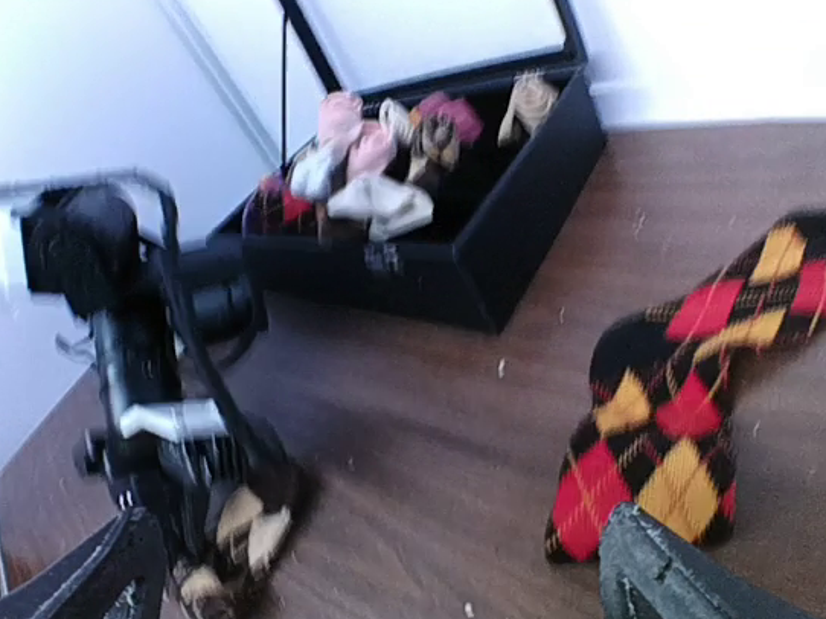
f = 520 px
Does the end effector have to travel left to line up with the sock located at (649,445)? no
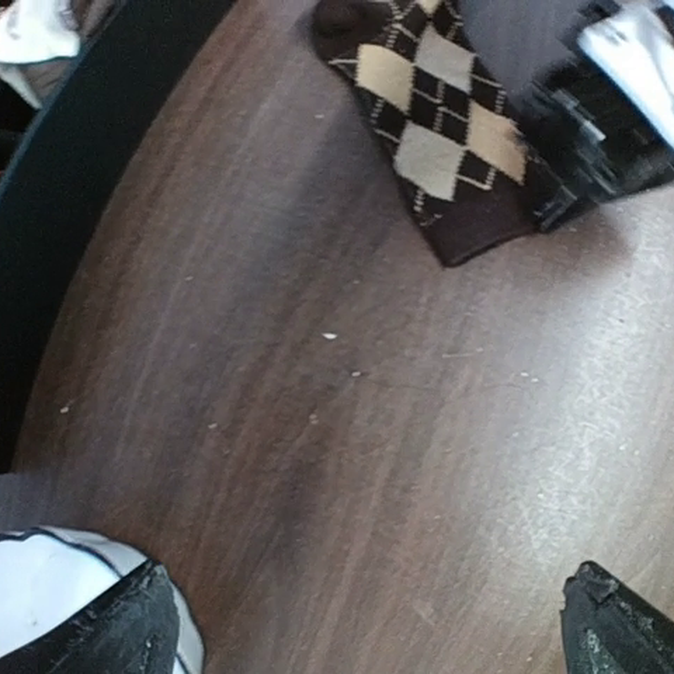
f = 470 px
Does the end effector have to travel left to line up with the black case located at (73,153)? yes
